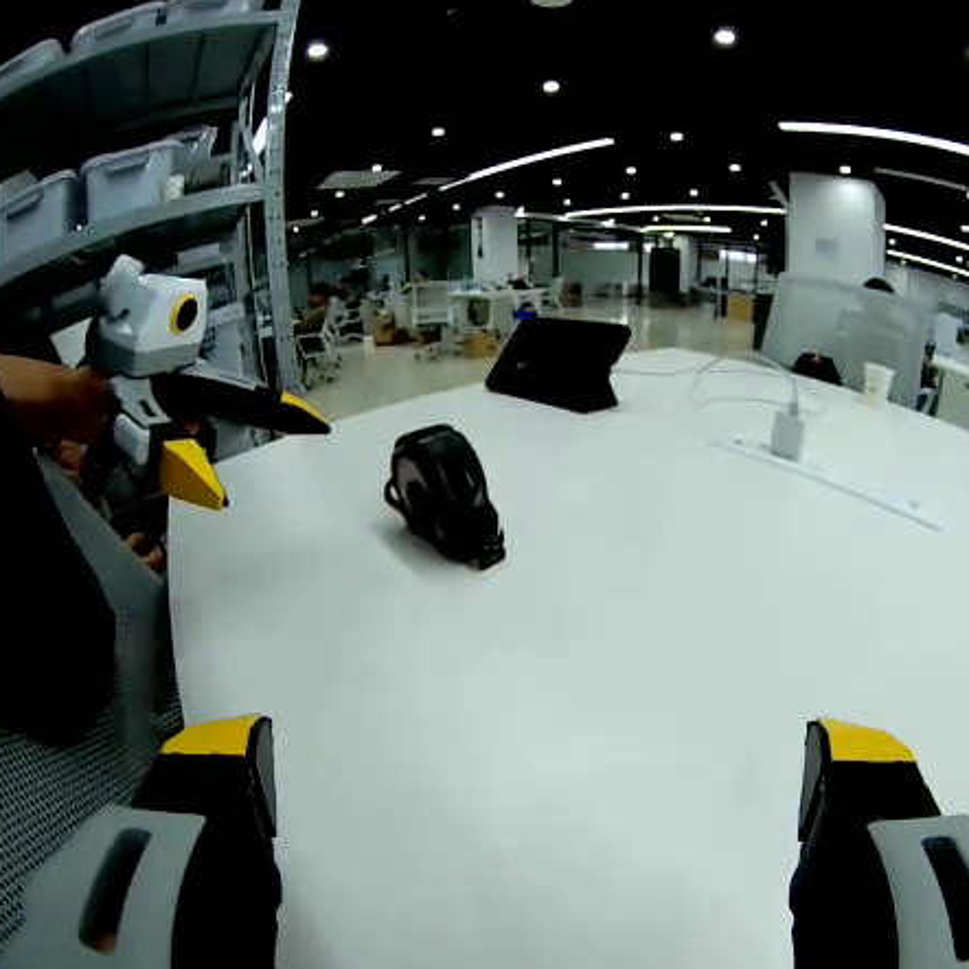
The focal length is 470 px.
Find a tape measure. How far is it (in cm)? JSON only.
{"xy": [448, 496], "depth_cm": 31.2}
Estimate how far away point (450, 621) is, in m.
0.27
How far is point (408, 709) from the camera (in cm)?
21.3
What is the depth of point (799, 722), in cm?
19.2
